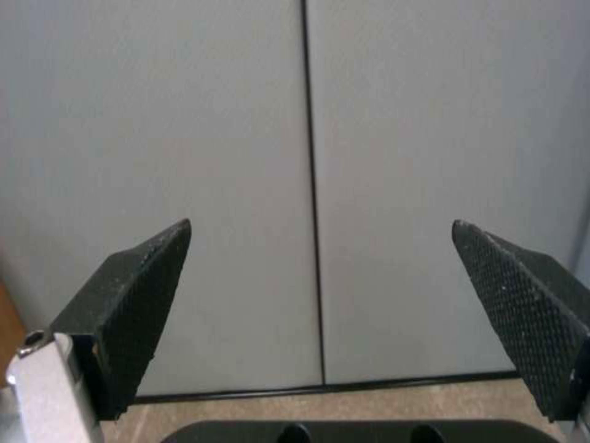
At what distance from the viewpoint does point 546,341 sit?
0.251 ft

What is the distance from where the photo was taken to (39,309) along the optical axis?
0.54 metres

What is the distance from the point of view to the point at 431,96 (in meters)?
0.40

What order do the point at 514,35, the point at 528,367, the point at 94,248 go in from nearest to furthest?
the point at 528,367
the point at 514,35
the point at 94,248

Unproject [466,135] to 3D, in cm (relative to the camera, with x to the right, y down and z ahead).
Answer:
(24.0, -9.0, 41.9)

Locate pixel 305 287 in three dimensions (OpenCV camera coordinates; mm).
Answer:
(16, 88, 519)

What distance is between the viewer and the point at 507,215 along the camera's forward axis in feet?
1.53

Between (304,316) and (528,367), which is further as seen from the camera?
(304,316)

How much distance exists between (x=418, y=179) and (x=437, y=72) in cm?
11.3

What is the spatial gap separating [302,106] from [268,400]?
45.7 cm

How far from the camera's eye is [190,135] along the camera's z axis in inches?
16.52

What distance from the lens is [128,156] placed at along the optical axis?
43.1cm

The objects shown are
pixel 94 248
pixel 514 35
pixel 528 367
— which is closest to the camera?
pixel 528 367

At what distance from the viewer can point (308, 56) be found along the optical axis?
0.38 m

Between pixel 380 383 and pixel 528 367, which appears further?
pixel 380 383

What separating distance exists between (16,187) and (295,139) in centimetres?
42.8

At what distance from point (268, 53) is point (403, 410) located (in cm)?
55.7

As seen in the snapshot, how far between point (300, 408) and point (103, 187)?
47.2 centimetres

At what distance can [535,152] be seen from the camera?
0.43 m

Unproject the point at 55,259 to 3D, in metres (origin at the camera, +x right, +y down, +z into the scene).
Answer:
(-0.404, 0.051, 0.496)

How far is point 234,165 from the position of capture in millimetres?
437

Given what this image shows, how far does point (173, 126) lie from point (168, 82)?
44 millimetres
